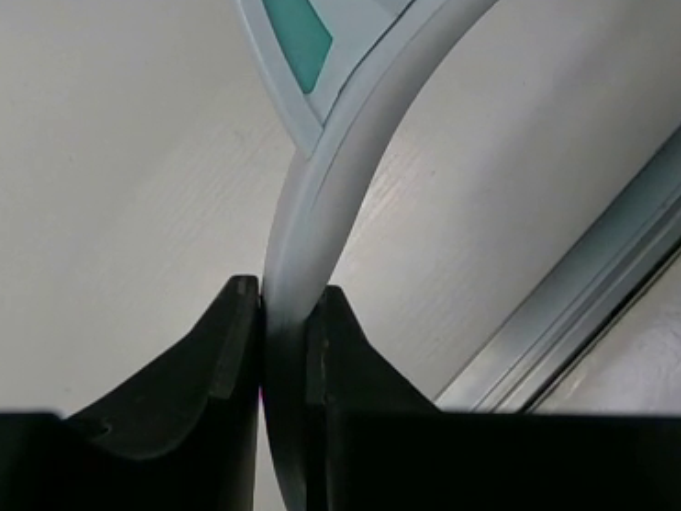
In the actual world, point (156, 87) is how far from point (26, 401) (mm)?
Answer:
220 mm
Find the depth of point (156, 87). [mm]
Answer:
424 mm
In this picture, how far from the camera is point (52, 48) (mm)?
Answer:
433 mm
